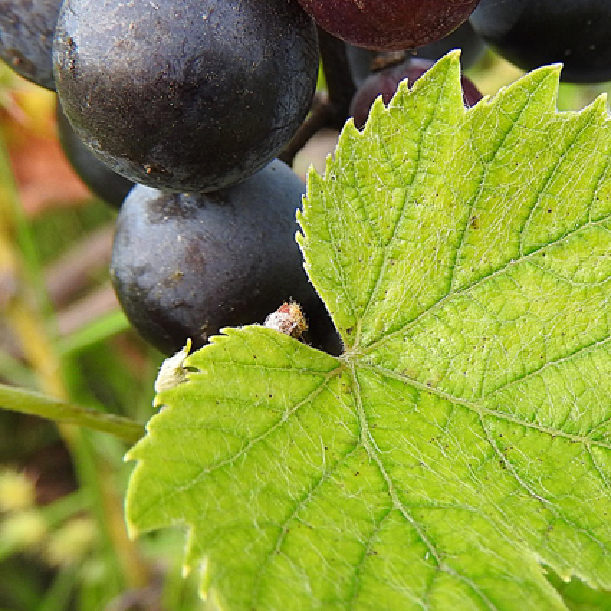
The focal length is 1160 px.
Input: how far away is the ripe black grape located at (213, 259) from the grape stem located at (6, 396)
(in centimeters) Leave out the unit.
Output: 1.9
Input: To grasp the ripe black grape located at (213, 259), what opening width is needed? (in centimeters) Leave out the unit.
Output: 1.4
